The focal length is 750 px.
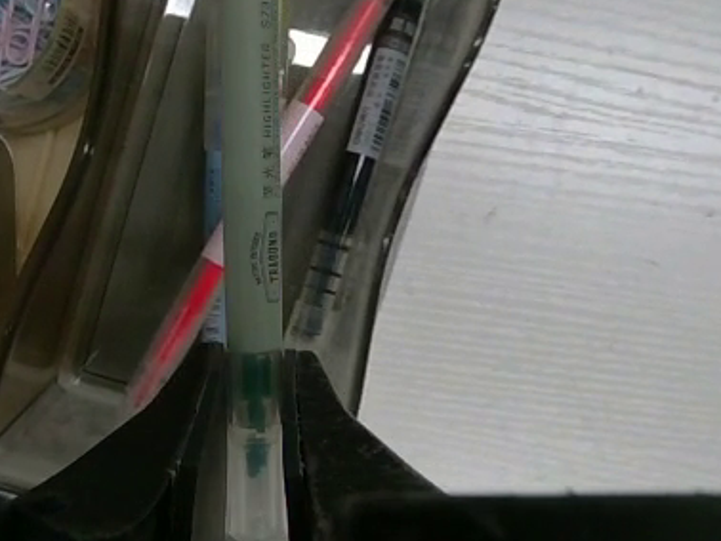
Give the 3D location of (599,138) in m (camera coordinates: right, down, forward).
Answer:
(0.069, -0.039, 0.225)

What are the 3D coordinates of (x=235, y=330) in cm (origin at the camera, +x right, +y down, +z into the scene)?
(-2.5, 1.2, 14.5)

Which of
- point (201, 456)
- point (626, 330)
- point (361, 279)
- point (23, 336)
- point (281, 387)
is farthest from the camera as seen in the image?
point (626, 330)

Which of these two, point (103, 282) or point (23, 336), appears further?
point (103, 282)

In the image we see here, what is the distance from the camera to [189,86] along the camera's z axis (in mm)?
214

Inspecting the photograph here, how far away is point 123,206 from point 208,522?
0.137 metres

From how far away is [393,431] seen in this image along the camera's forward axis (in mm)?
230

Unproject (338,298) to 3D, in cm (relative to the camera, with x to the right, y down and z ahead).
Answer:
(-0.7, 0.8, 21.1)

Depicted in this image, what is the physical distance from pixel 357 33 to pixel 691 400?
148 millimetres

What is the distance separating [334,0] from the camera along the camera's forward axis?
217 mm

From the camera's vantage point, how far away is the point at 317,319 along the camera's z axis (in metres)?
0.211

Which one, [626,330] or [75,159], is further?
[626,330]

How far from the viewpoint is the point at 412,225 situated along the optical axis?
224mm

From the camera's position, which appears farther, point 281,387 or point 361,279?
point 361,279

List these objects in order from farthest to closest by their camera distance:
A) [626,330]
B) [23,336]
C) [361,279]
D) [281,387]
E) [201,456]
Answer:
1. [626,330]
2. [361,279]
3. [23,336]
4. [281,387]
5. [201,456]

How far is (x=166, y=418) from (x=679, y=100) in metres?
0.185

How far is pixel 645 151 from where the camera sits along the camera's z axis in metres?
0.226

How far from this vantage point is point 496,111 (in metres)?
0.222

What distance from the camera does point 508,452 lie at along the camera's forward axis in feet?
0.762

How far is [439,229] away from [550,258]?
3.4 centimetres

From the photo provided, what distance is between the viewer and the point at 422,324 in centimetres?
22.7

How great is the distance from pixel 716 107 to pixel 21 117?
19.5 cm
